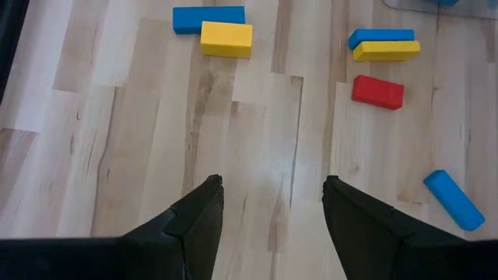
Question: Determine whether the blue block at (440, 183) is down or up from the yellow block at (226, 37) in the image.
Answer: Down.

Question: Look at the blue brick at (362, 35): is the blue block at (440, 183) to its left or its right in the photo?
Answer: Right.

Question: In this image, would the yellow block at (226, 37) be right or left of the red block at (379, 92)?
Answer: Left.

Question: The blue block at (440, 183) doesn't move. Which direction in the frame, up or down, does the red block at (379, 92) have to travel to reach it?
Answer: Down.

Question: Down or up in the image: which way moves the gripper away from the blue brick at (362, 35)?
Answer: Down.

